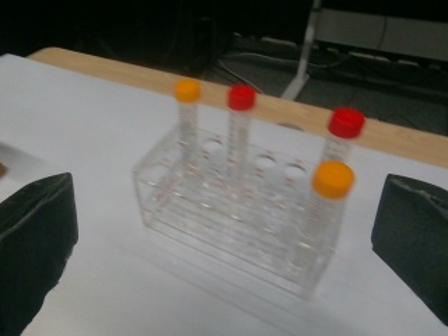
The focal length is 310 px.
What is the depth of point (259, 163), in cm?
24.8
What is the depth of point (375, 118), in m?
1.438
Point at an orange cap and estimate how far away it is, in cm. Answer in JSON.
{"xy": [333, 174], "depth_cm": 16.4}
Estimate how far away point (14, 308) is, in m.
0.062
